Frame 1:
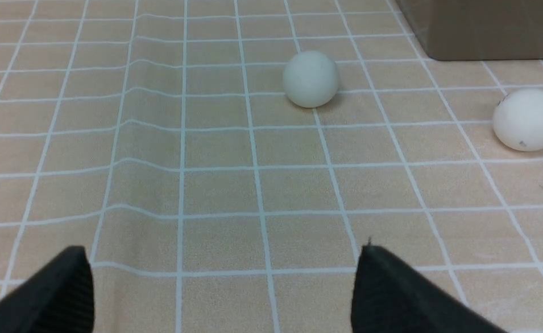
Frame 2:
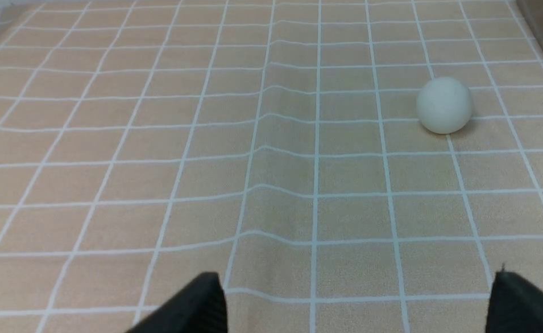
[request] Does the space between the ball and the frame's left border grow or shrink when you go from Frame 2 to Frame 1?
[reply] shrink
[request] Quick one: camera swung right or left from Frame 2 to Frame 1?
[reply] right
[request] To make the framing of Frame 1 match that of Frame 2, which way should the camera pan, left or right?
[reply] left
